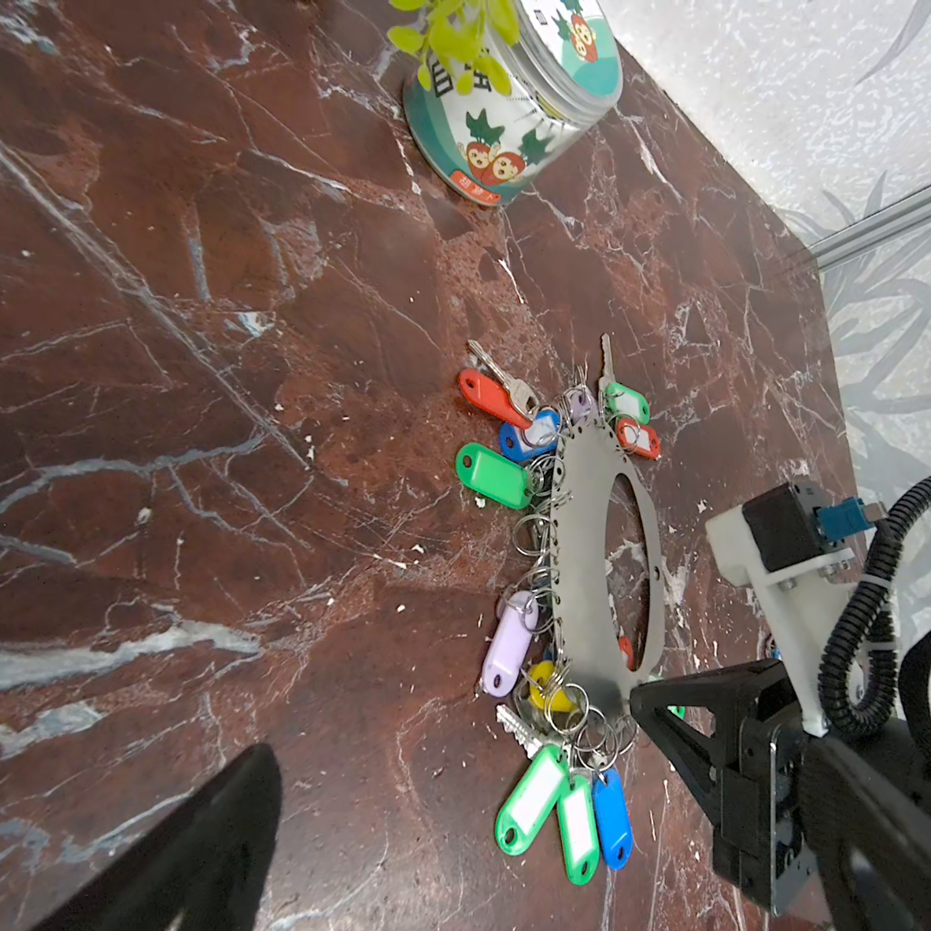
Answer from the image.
The range from the camera to the silver key @ (521,395) is thirty centimetres.
For the fingertips to be even with the green tag @ (484,470), the arm must advance eighteen centimetres.
The side offset from the fingertips to the green tag @ (484,470) works out to three centimetres left.
